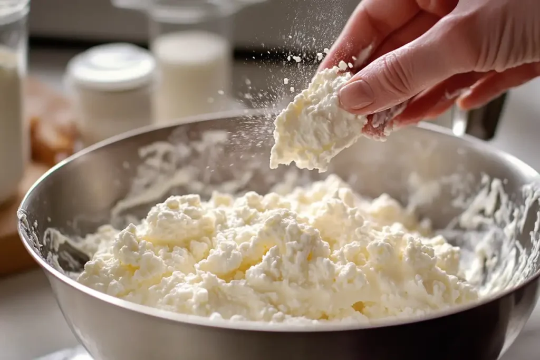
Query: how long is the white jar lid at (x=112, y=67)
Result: 6.3 centimetres
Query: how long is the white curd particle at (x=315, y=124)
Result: 6.2 centimetres
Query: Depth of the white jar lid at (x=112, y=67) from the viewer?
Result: 71.3 centimetres
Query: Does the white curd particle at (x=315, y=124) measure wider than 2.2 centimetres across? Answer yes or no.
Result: yes
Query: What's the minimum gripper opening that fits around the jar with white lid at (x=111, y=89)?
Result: 6.6 centimetres
